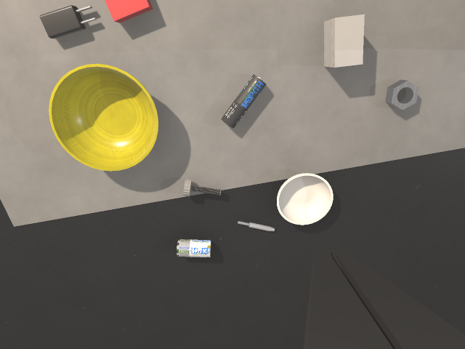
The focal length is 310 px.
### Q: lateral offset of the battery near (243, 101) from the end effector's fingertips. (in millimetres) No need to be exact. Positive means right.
-32

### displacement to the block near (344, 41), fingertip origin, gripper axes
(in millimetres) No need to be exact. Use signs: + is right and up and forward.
80, 96, 264

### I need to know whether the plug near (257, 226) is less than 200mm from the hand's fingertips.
Nope

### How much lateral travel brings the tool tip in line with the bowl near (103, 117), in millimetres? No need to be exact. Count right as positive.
-217

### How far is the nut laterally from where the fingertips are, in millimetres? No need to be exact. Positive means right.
185

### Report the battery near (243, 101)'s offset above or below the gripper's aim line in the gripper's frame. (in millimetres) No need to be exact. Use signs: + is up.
26

